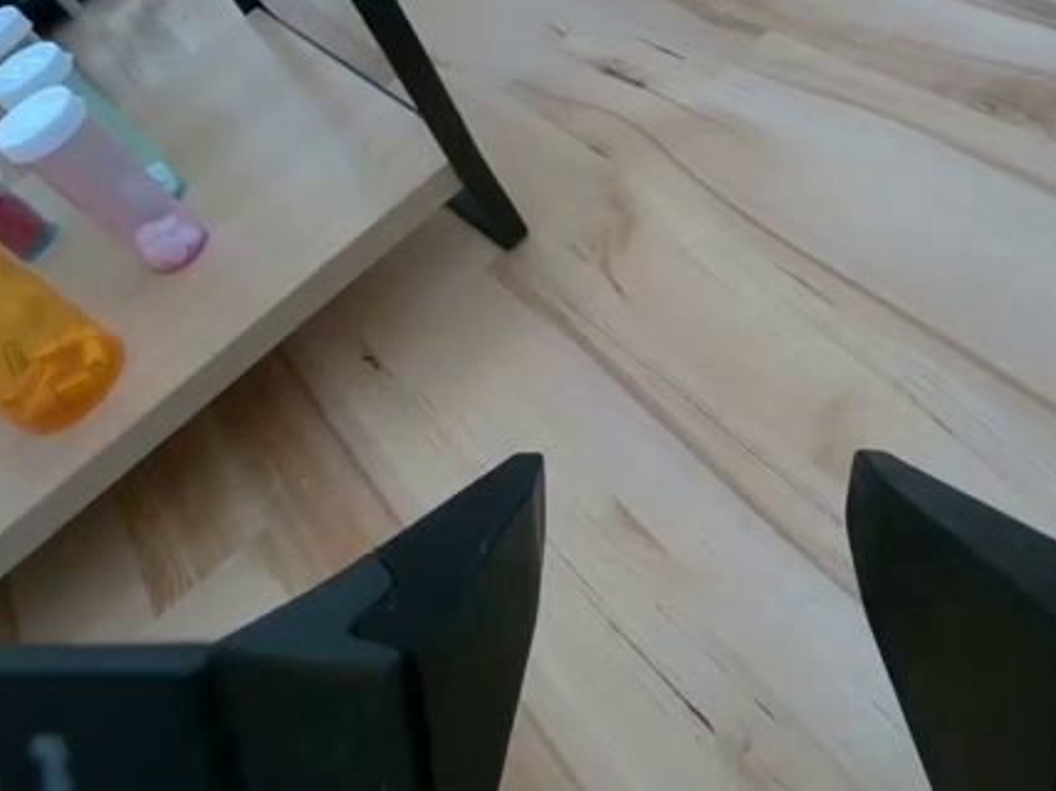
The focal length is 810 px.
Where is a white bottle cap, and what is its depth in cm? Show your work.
Position in the image: (35, 127)
Opposite edges: (7, 157), (72, 92)
Size in pixels = √((72 - 7)² + (157 - 92)²) = 92 px
Actual size ≈ 2.6 cm
Distance = focal length · actual size / size in pixels = 810 · 2.6 / 92 = 22.9 cm
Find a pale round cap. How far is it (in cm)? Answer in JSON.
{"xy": [35, 70], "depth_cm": 25.7}
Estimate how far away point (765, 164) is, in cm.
28.2
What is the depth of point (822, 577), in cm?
19.7
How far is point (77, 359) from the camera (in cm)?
24.2
